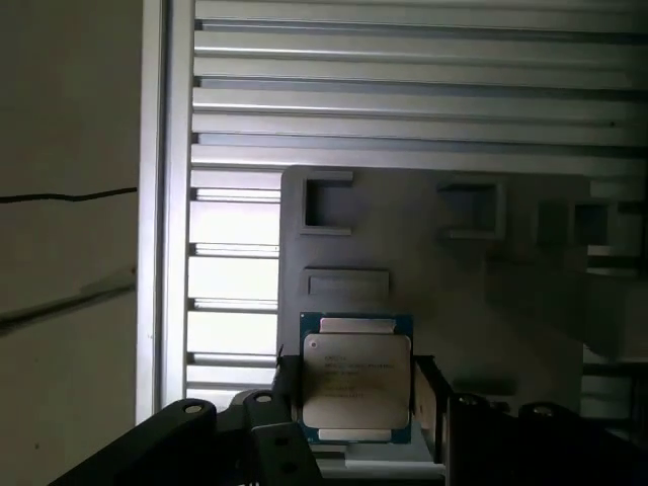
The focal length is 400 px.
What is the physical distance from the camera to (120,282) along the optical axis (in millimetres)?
1117

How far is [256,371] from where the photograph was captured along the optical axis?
0.289m

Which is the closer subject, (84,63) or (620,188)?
(620,188)

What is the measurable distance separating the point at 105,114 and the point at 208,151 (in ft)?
3.349

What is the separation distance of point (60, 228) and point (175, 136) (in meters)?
1.045

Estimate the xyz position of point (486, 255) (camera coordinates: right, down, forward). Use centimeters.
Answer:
(11.3, 0.6, 28.0)

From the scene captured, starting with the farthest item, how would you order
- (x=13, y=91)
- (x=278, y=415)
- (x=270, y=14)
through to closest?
(x=13, y=91)
(x=270, y=14)
(x=278, y=415)

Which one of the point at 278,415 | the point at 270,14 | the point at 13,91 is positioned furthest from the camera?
the point at 13,91

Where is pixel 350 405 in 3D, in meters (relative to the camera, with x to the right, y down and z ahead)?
(0.010, 0.062, 0.156)

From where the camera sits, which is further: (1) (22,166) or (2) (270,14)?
(1) (22,166)

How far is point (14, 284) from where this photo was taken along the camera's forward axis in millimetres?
1115

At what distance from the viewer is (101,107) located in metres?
1.103

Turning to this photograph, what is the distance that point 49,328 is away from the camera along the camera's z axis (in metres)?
1.122

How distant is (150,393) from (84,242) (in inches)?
39.30

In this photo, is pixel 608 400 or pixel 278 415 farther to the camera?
pixel 608 400

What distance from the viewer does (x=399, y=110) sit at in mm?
283

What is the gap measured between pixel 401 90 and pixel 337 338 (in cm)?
20.0

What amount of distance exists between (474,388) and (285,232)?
0.174 meters

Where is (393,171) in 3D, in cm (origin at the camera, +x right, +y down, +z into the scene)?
(4.7, -5.3, 27.9)

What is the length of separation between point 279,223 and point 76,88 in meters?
1.138

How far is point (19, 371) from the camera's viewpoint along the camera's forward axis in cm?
112.7

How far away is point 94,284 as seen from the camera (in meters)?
1.118

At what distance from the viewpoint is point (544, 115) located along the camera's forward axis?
0.926ft
